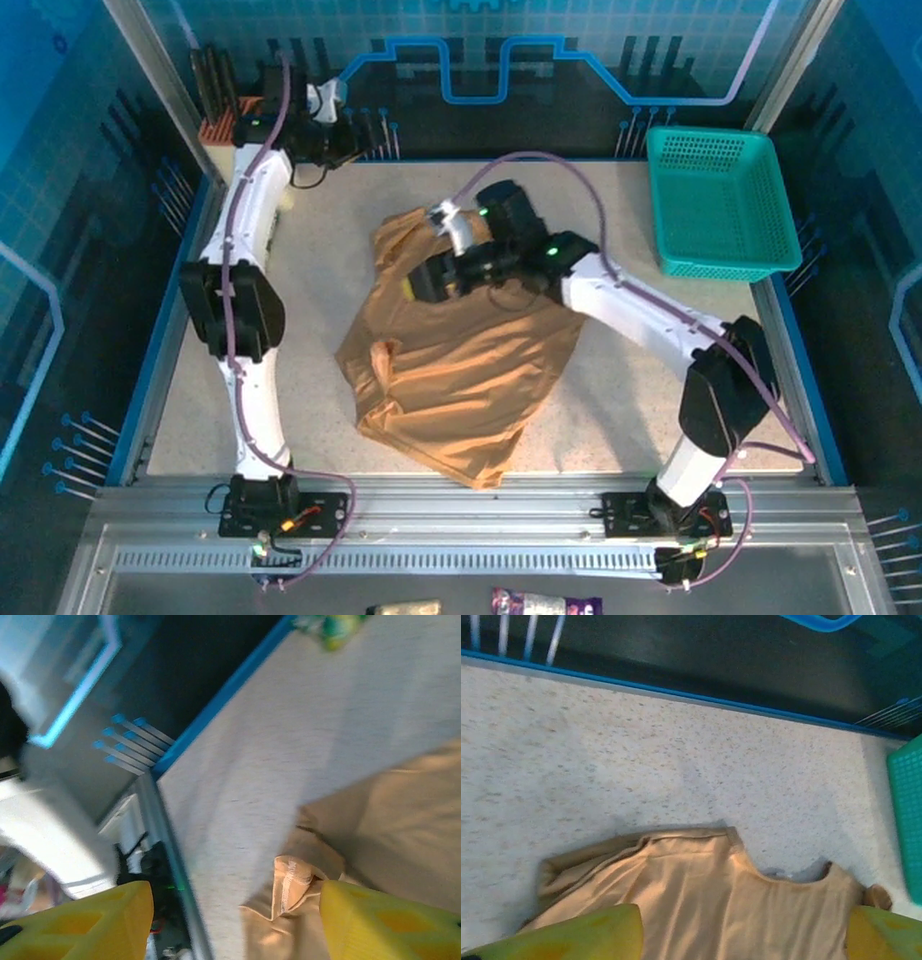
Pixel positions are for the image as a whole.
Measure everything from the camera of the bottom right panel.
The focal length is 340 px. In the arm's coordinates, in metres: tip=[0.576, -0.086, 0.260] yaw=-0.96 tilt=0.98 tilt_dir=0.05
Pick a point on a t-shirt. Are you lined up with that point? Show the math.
T-shirt: at (739, 921)
Where the gripper would land if it went straight down: (565, 910)
Offset right in the picture ≈ 0.184 m
Offset up in the picture ≈ -0.011 m
Picture right, in the arm's axes = (cos(yaw), sin(yaw)) = (cos(-0.96), sin(-0.96)) = (0.574, -0.819)
Picture up, in the arm's axes = (-sin(yaw), cos(yaw)) = (0.819, 0.574)
Move = offset right × picture right + offset up × picture up = 0.184 × (0.574, -0.819) + (-0.011) × (0.819, 0.574) = (0.097, -0.157) m
Target = tip + move = (0.576, -0.086) + (0.097, -0.157) = (0.673, -0.243) m
Length of the move = √(0.097² + (-0.157)²) = 0.185 m
Lined up (within 0.02 m)? 0.185 ≥ 0.02, so no
